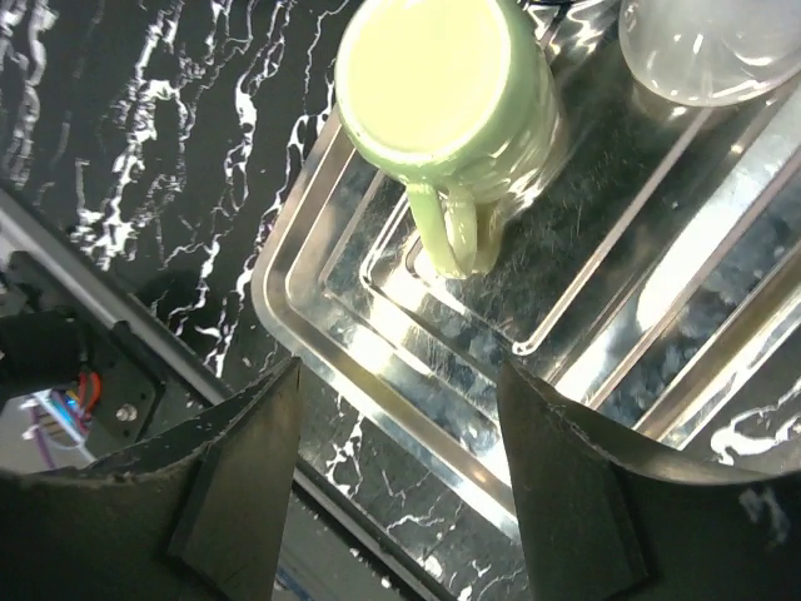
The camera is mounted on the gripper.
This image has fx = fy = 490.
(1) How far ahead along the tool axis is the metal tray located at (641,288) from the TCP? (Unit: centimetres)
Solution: 8.2 centimetres
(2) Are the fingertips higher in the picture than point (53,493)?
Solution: yes
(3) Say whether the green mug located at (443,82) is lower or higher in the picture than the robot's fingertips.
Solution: higher
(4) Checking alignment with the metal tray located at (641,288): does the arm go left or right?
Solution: right
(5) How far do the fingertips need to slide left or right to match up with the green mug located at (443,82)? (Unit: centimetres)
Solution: right 1.6 centimetres
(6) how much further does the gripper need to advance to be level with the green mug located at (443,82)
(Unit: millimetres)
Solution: 99 millimetres
